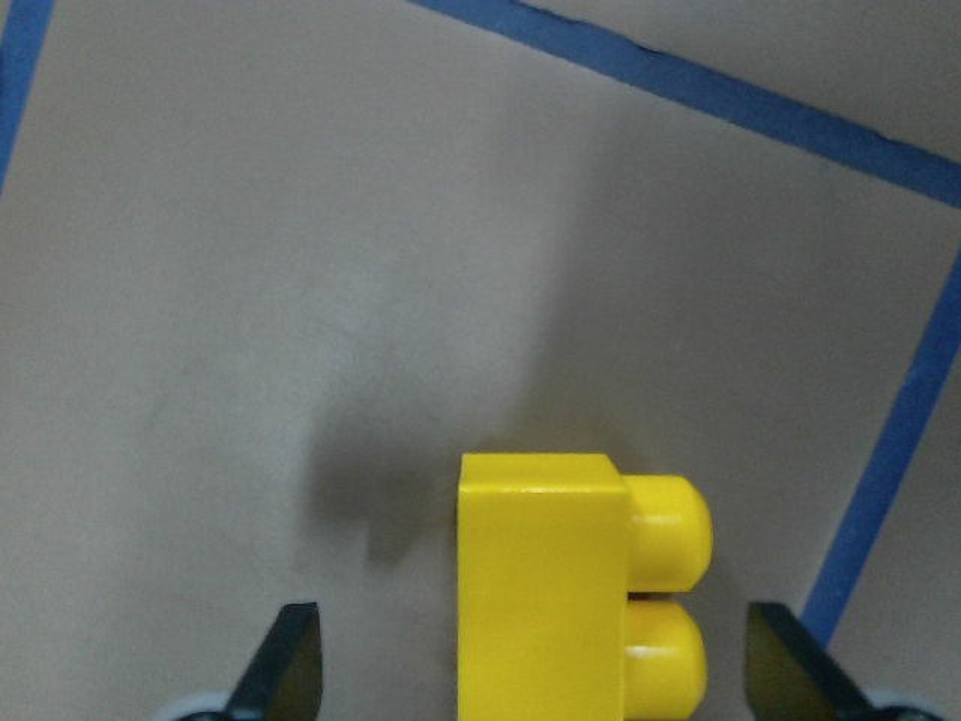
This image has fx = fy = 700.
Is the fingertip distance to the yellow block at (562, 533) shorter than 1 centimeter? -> no
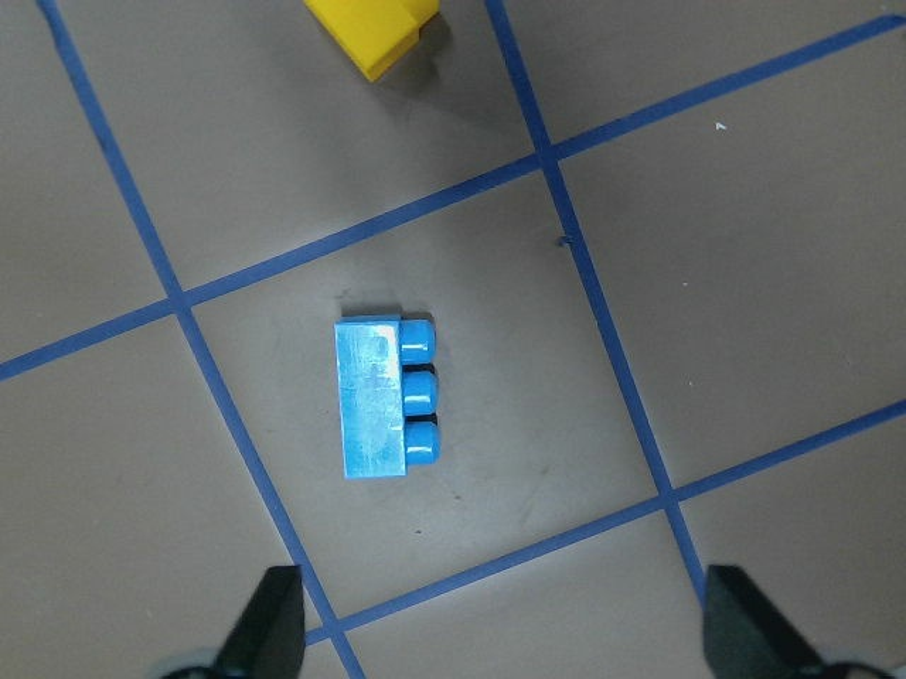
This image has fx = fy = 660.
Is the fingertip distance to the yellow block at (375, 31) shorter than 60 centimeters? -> yes
